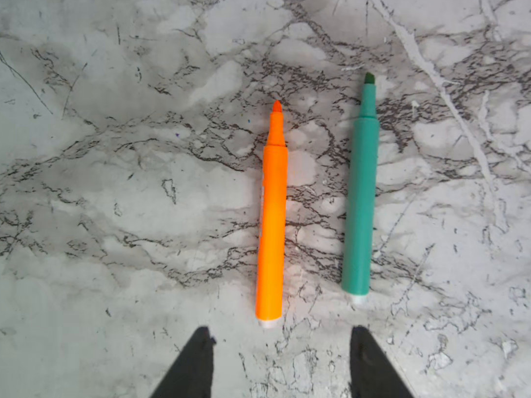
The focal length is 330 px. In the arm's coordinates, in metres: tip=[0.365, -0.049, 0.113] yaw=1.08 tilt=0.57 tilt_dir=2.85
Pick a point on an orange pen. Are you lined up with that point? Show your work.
Orange pen: at (271, 253)
Going straight down, the gripper lands at: (299, 261)
Gap right in the picture ~ -0.015 m
Gap up in the picture ~ 0.005 m
Picture right, in the arm's axes = (cos(yaw), sin(yaw)) = (cos(1.08), sin(1.08)) = (0.471, 0.882)
Picture up, in the arm's axes = (-sin(yaw), cos(yaw)) = (-0.882, 0.471)
Move = gap right * picture right + gap up * picture up = -0.015 * (0.471, 0.882) + 0.005 * (-0.882, 0.471) = (-0.011, -0.011) m
New position = tip + move = (0.365, -0.049) + (-0.011, -0.011) = (0.354, -0.060) m
Length of the move = sqrt((-0.011)**2 + (-0.011)**2) = 0.016 m
Lined up (within 0.02 m)? 0.016 < 0.02, so yes
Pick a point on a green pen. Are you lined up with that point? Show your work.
Green pen: at (362, 182)
Going straight down, the gripper lands at: (299, 261)
Gap right in the picture ~ 0.036 m
Gap up in the picture ~ 0.044 m
Picture right, in the arm's axes = (cos(yaw), sin(yaw)) = (cos(1.08), sin(1.08)) = (0.471, 0.882)
Picture up, in the arm's axes = (-sin(yaw), cos(yaw)) = (-0.882, 0.471)
Move = gap right * picture right + gap up * picture up = 0.036 * (0.471, 0.882) + 0.044 * (-0.882, 0.471) = (-0.022, 0.052) m
New position = tip + move = (0.365, -0.049) + (-0.022, 0.052) = (0.343, 0.003) m
Length of the move = sqrt((-0.022)**2 + 0.052**2) = 0.056 m
Lined up (within 0.02 m)? 0.056 >= 0.02, so no
